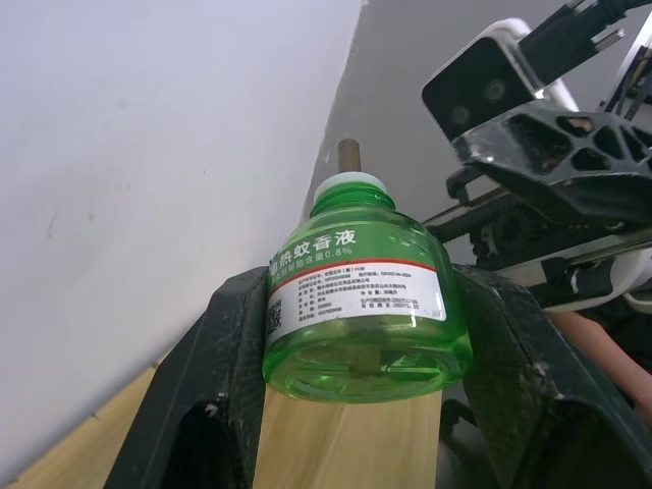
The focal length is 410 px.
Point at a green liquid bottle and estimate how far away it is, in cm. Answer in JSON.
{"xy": [368, 325], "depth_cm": 6.8}
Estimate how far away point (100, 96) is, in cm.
25.0
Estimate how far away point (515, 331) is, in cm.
6.5
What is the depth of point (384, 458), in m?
0.382
